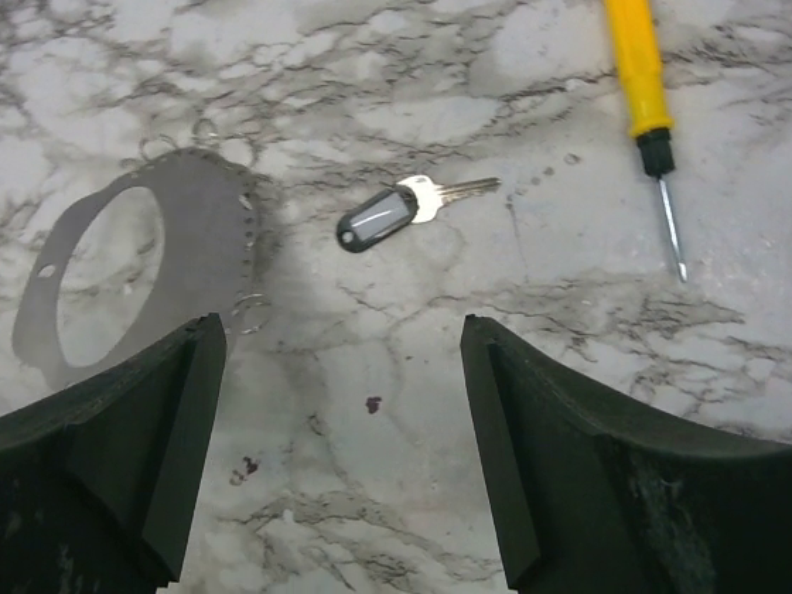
<question>Suppose the yellow-handled screwdriver seen at (637, 50) and the key seen at (393, 212) swapped spots. In the image, which side of the key seen at (393, 212) would the yellow-handled screwdriver seen at (637, 50) then be on: left or right?</question>
<answer>Left.</answer>
<question>If the robot exchanged the positions of the yellow-handled screwdriver seen at (637, 50) and the key seen at (393, 212), would the key seen at (393, 212) appear on the right or left of the yellow-handled screwdriver seen at (637, 50)?</question>
<answer>Right.</answer>
